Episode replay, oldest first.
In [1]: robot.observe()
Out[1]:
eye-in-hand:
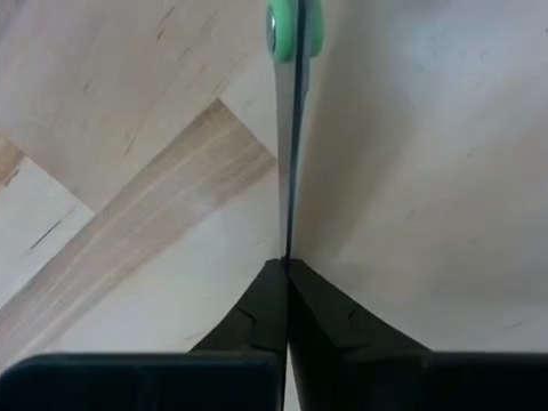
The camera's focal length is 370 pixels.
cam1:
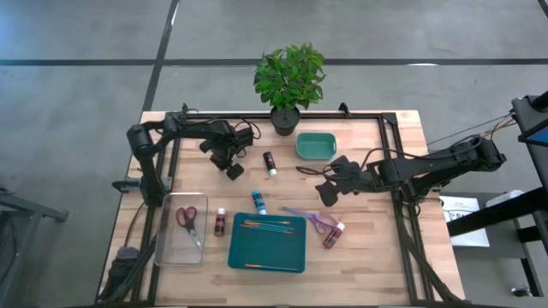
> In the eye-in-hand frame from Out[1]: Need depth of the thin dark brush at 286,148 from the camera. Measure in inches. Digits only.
3.4
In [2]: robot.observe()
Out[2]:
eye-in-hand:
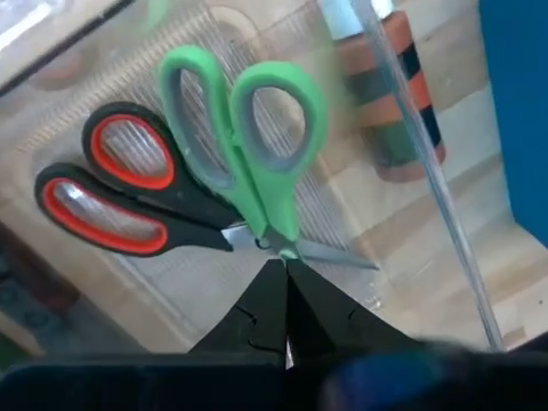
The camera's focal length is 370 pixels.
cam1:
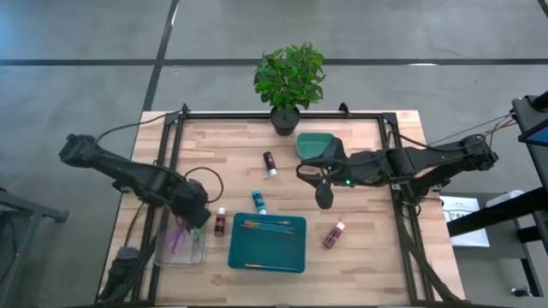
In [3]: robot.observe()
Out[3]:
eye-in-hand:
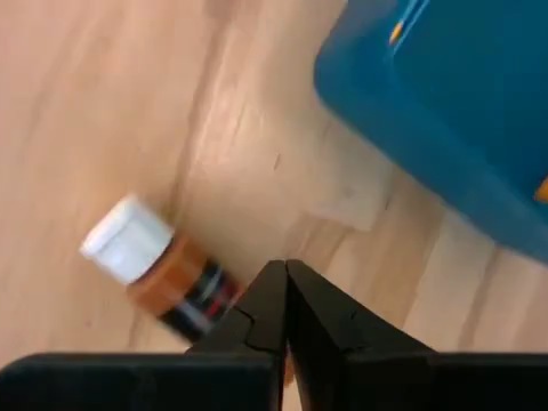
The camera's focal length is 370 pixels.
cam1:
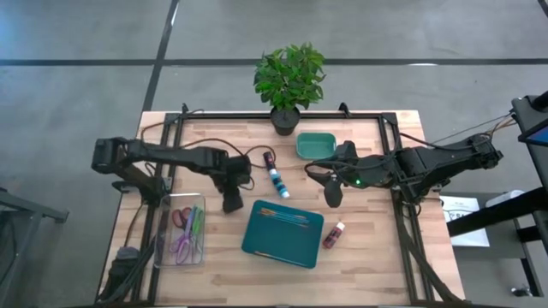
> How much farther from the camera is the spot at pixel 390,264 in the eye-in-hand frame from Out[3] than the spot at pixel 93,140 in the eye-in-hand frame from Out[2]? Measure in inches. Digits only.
1.3
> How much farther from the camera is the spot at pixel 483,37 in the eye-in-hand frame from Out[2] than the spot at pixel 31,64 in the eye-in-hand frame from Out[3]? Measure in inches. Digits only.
2.7
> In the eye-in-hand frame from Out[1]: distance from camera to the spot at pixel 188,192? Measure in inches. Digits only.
3.8
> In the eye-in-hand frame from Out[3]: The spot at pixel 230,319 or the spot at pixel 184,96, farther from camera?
spot at pixel 184,96
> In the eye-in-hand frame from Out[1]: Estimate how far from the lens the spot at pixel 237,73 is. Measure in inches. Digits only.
3.1
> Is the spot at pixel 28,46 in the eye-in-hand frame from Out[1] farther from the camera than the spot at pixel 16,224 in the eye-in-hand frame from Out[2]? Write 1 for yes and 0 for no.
0
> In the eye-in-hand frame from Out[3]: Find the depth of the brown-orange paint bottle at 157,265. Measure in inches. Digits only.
5.3
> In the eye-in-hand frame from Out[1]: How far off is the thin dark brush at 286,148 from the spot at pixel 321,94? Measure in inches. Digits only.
0.6
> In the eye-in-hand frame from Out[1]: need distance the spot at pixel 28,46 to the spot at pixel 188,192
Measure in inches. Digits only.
1.9
